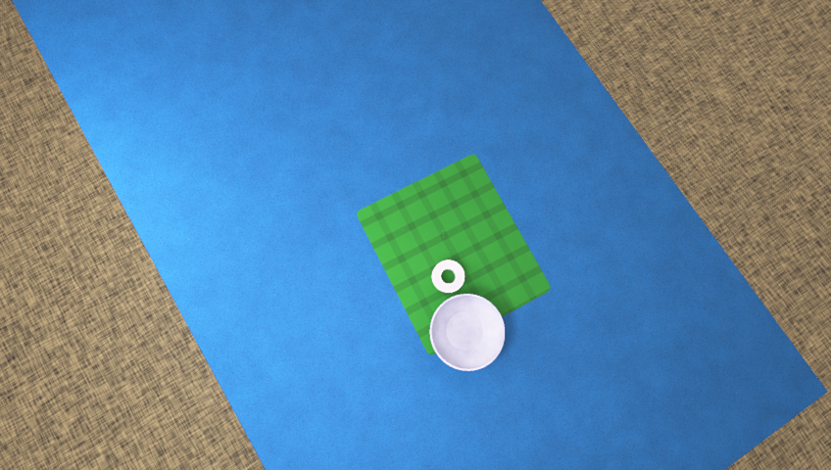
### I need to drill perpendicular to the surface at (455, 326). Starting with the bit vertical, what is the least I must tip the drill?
Approximately 0°.

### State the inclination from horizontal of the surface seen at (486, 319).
Approximately 39°.

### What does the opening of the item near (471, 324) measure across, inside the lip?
Approximately 5.7 inches.

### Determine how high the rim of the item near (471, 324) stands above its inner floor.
Approximately 1.6 inches.

